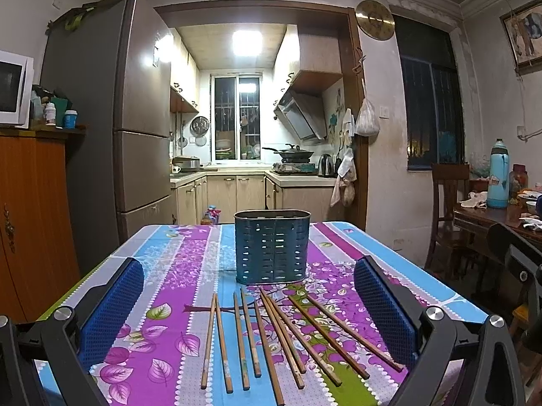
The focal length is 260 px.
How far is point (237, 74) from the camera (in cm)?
377.5
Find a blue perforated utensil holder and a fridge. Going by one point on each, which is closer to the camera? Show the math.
Blue perforated utensil holder: at (272, 238), depth ≈ 48.5 cm
Fridge: at (106, 65), depth ≈ 96.1 cm
Comparison: 48.5 < 96.1
Answer: blue perforated utensil holder
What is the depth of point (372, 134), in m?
1.603
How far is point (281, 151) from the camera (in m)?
2.653
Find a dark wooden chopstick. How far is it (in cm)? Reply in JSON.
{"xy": [366, 343], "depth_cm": 28.4}
